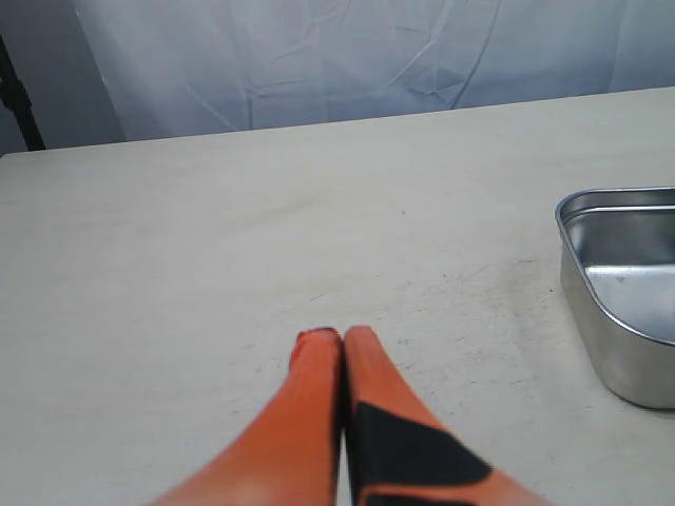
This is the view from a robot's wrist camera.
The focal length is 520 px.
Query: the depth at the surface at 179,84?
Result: 67.5 centimetres.
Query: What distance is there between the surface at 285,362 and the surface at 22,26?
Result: 55.9 centimetres.
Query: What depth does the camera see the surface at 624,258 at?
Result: 38.4 centimetres.
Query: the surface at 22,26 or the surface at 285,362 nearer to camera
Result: The surface at 285,362.
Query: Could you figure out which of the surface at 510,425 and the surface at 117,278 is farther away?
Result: The surface at 117,278.
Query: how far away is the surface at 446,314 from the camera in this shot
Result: 36.3 centimetres.
